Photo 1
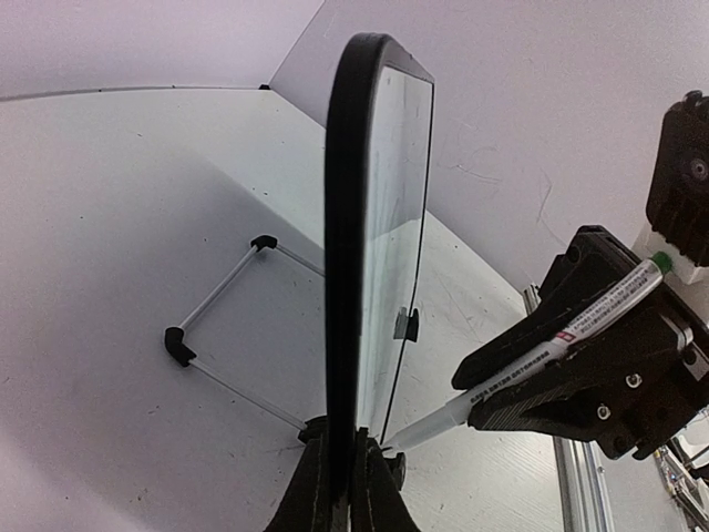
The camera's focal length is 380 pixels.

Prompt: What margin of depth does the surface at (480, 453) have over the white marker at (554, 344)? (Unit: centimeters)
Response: 18.7

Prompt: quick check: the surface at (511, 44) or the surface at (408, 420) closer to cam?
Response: surface at (408, 420)

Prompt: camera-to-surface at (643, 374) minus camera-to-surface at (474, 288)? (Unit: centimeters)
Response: -48.9

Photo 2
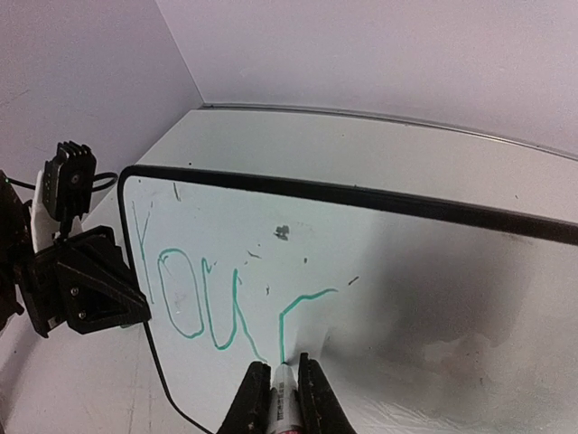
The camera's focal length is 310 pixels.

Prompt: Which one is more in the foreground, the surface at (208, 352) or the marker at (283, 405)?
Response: marker at (283, 405)

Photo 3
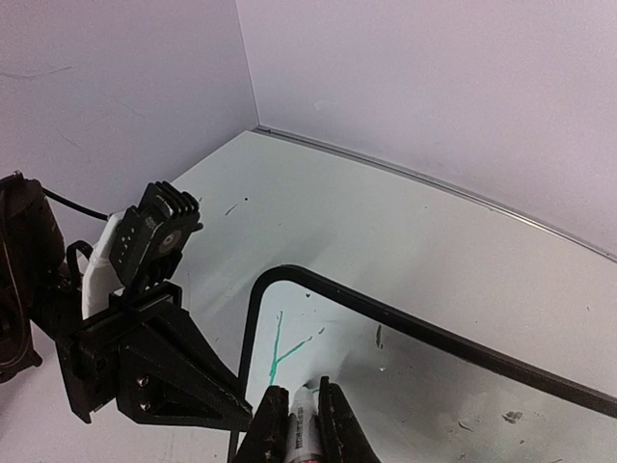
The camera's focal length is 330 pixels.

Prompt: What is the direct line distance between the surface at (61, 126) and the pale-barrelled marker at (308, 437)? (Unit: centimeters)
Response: 49.7

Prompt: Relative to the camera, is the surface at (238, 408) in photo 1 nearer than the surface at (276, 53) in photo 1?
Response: Yes

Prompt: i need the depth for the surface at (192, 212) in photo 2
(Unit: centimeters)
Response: 13.6

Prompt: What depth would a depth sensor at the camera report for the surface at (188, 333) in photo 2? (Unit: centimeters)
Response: 17.1

